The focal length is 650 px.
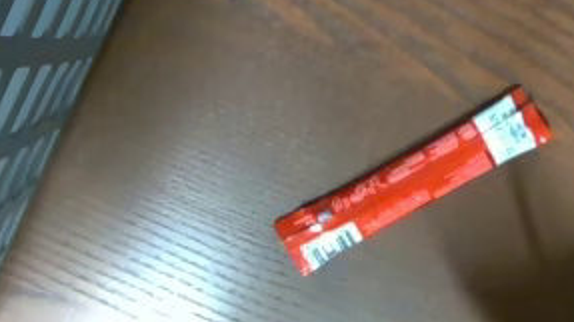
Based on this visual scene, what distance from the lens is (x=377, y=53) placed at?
0.350 m

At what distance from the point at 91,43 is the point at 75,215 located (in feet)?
0.382

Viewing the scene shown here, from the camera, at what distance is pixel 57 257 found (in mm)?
374

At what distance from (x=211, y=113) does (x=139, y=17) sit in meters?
0.061

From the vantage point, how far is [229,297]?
37.2cm

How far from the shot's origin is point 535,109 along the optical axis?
1.126ft

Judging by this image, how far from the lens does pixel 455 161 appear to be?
0.346m

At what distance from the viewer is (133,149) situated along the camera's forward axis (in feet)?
1.193

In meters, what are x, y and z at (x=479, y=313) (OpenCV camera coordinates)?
(0.112, 0.089, 0.366)

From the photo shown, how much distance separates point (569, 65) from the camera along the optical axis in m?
0.345

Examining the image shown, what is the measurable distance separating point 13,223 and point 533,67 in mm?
276

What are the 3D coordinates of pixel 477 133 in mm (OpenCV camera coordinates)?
(104, -15, 345)

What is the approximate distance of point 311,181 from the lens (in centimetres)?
36.1

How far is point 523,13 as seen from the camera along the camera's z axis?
34.3 centimetres

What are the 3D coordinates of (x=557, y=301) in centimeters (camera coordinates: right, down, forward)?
(15.9, 8.3, 36.3)

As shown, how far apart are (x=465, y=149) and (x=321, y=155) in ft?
0.259

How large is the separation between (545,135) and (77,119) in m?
0.252

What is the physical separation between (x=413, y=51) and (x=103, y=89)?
0.544 ft
